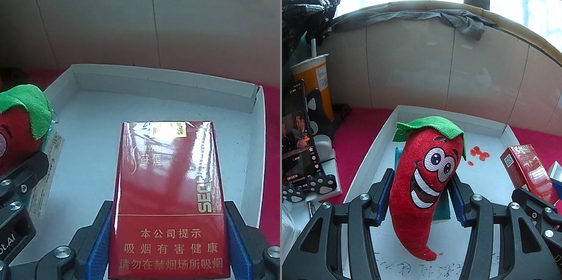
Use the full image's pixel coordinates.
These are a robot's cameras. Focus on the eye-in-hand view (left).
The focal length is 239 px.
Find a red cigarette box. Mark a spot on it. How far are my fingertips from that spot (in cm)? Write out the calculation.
Where the fingertips would meet: pixel (169, 210), depth ~ 12.9 cm
Red cigarette box: pixel (169, 199), depth ~ 10.8 cm
Ahead = object depth - fingertip depth = 10.8 - 12.9 = -2.1 cm
Right of the fingertips ~ 0.0 cm
Down from the fingertips ~ -1.1 cm
Total distance = sqrt(ahead**2 + right**2 + down**2) = sqrt((-2.1)**2 + 0.0**2 + (-1.1)**2) = 2.4 cm
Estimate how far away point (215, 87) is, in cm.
26.6
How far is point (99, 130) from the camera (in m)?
0.271
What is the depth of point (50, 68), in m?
0.393
